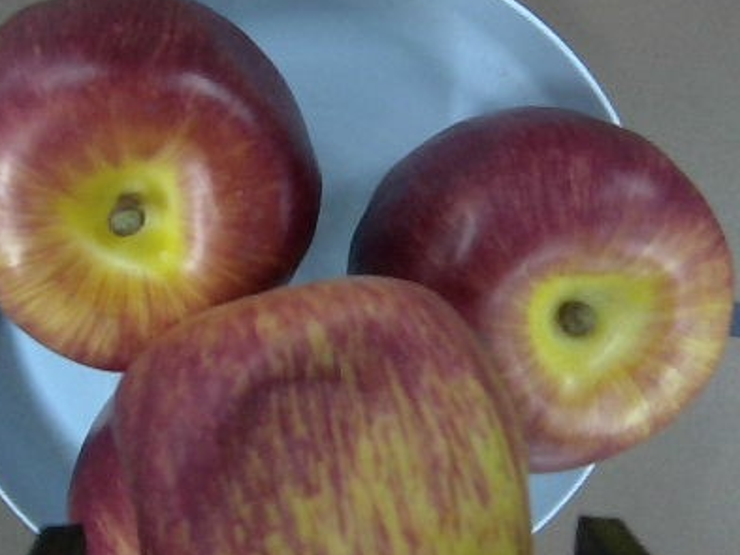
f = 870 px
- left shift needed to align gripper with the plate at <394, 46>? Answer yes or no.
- no
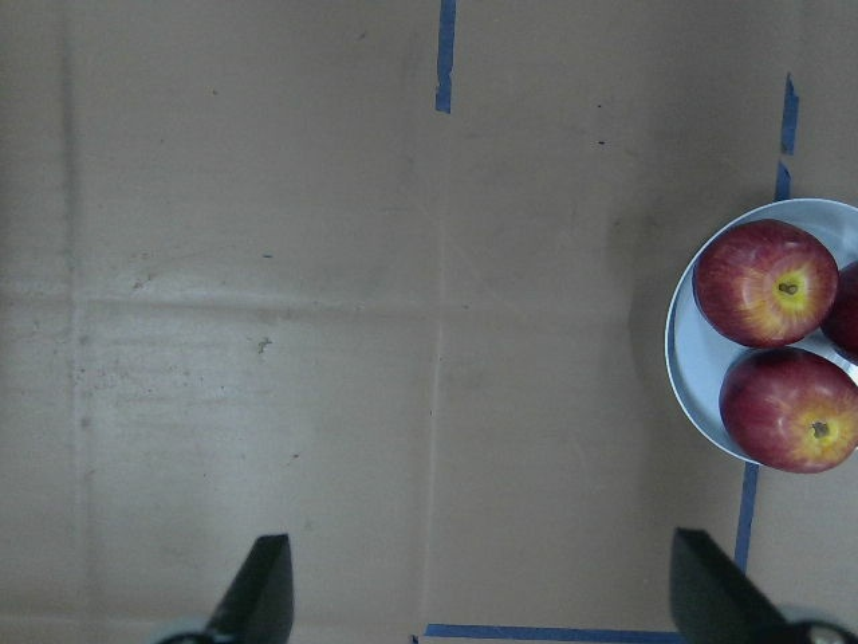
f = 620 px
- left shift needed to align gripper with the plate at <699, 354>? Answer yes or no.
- no
